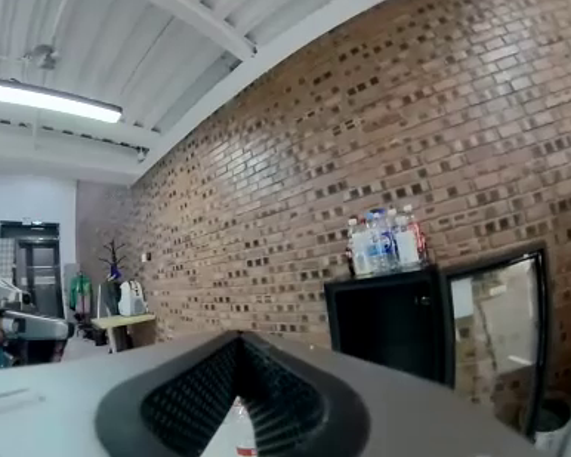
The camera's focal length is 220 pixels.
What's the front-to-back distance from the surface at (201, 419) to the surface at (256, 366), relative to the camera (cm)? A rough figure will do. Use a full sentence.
The surface at (256, 366) sits deeper in the scene than the surface at (201, 419), by 2 centimetres.

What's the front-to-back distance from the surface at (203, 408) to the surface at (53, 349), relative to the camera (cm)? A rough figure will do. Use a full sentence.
The surface at (53, 349) sits deeper in the scene than the surface at (203, 408), by 11 centimetres.

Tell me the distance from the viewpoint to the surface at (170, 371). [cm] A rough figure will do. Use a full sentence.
The surface at (170, 371) lies at roughly 6 centimetres from the camera.

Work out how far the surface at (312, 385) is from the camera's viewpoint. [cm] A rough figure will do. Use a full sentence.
The distance between the camera and the surface at (312, 385) comes out to 6 centimetres.

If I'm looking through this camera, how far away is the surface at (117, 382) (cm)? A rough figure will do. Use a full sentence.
In this image, the depth of the surface at (117, 382) is roughly 5 centimetres.

